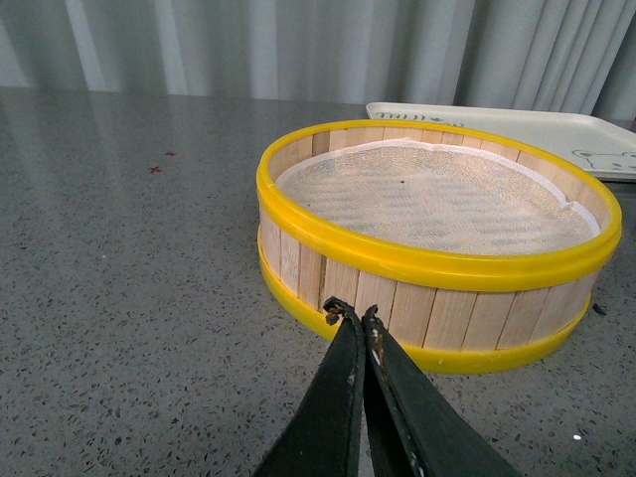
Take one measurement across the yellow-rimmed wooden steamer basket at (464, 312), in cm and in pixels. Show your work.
True size ≈ 17.9 cm
Edges: (257, 190), (589, 292)
Size in the image = √((589 − 257)² + (292 − 190)²) = 347 px
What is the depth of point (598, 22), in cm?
63.5
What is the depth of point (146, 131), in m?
0.506
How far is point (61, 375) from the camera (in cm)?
18.2
